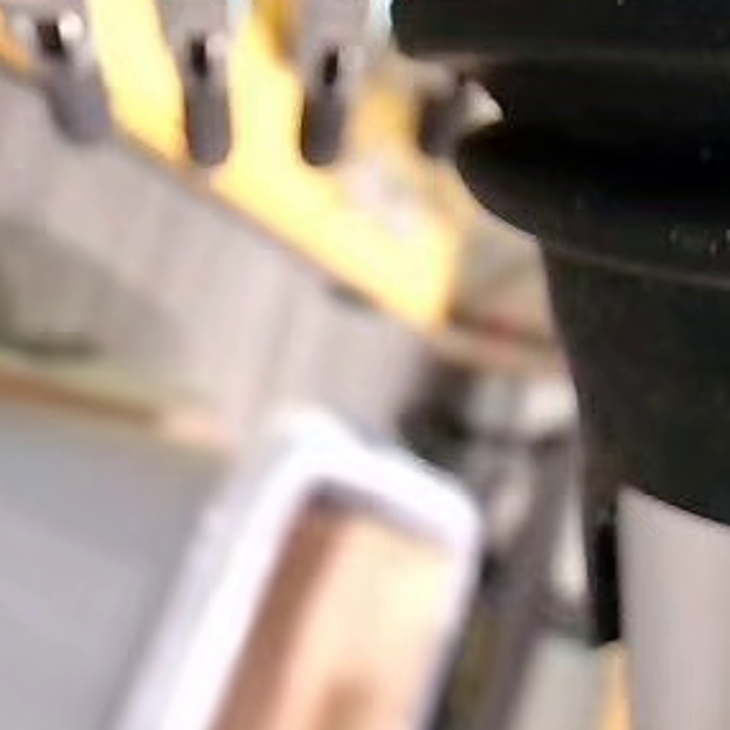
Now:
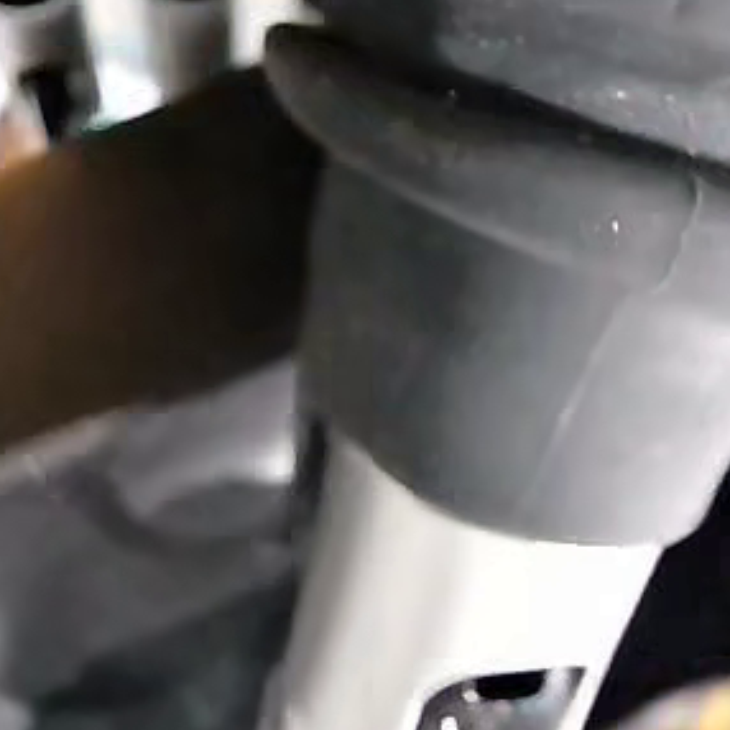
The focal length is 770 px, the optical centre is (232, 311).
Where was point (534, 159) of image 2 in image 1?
moved
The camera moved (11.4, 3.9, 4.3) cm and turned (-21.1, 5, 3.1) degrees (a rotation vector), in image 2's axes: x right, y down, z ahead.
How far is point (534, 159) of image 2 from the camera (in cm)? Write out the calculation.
Same point in image 1: it moved, so can't triangulate
Depth by eye ≈ 5.4 cm
